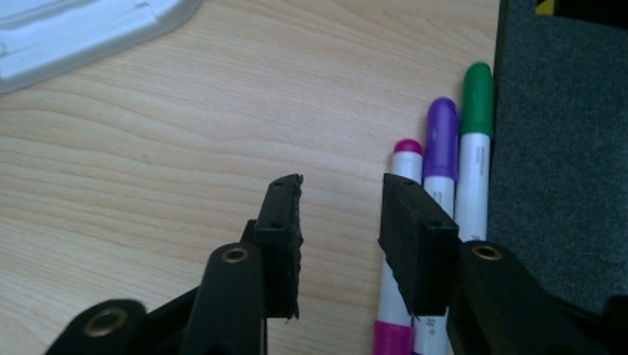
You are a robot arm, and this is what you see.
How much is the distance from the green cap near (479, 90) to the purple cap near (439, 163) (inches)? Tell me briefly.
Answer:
Somewhere around 2in.
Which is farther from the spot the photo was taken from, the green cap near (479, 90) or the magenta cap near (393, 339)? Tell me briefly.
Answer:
Farther: the green cap
